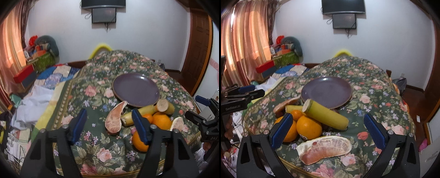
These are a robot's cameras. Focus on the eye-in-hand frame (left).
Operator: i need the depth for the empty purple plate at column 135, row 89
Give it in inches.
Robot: Close to 13.0in.
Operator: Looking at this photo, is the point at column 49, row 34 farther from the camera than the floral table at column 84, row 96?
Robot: Yes
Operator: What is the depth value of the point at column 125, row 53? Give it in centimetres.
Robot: Estimated at 67.6cm.
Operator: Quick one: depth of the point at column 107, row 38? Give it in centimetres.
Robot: 129.4cm.
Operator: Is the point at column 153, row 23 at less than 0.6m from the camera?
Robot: No
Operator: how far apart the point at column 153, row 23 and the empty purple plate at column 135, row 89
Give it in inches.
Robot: Best guess: 63.8in.
